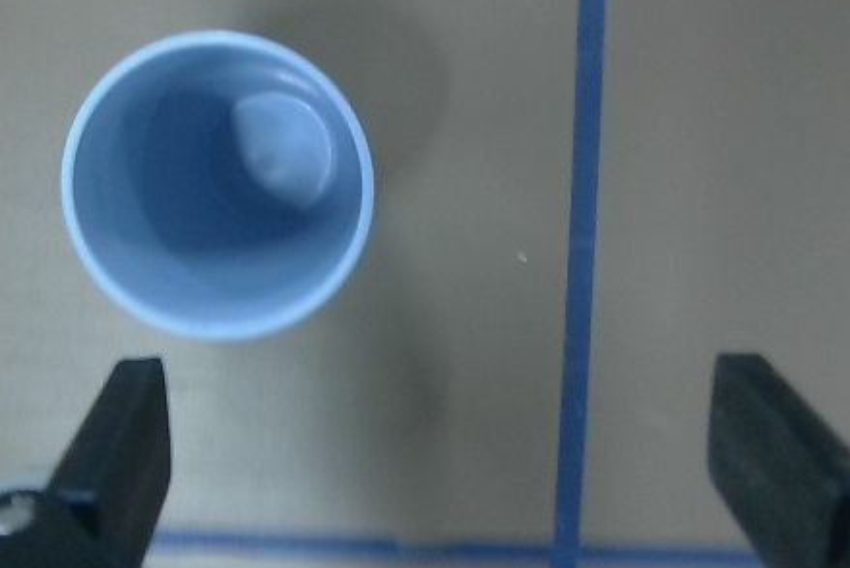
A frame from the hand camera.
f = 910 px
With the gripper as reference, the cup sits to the left.
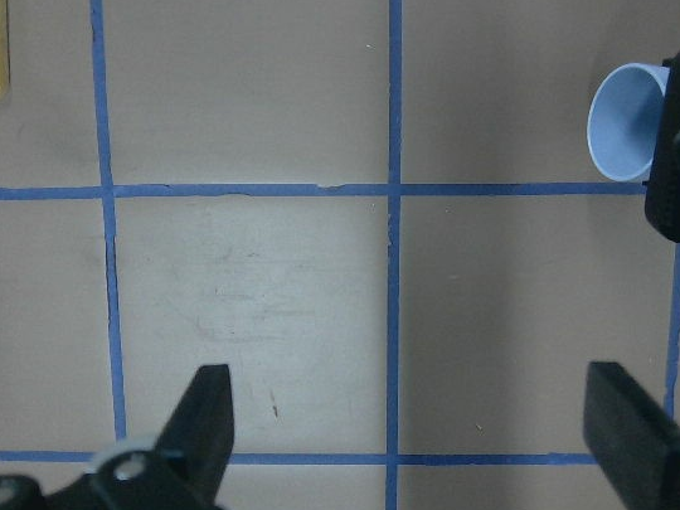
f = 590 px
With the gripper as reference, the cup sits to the right.
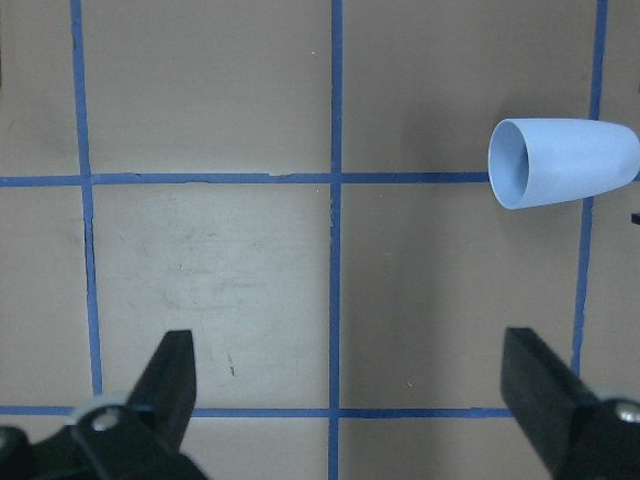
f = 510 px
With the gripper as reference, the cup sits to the right.
